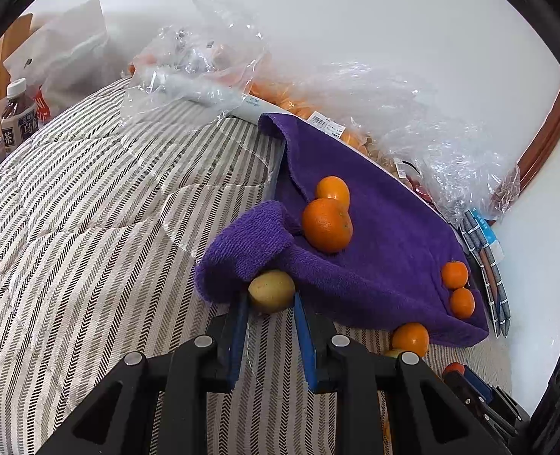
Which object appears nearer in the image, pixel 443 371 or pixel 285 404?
pixel 285 404

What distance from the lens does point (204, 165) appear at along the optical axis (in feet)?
0.617

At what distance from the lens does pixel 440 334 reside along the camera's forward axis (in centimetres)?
16.5

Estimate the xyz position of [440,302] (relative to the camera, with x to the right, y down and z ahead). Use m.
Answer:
(0.198, 0.088, 0.225)

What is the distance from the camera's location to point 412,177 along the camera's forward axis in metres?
0.379

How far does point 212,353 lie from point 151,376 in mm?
23

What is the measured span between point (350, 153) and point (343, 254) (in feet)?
0.504

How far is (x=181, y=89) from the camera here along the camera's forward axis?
0.608 ft

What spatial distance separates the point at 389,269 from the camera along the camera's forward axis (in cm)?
21.0

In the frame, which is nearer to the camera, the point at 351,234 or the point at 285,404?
the point at 285,404

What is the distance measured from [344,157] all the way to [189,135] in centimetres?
18.4

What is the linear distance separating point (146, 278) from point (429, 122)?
0.508 meters

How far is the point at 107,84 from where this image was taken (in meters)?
0.280

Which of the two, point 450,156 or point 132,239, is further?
point 450,156

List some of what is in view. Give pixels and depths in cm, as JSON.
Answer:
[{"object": "yellow-green fruit", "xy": [272, 291], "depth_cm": 11.4}]

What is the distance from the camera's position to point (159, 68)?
0.541 feet

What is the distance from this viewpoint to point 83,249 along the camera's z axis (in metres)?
0.097

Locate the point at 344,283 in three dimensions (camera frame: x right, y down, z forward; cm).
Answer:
(3.7, 3.2, 12.7)
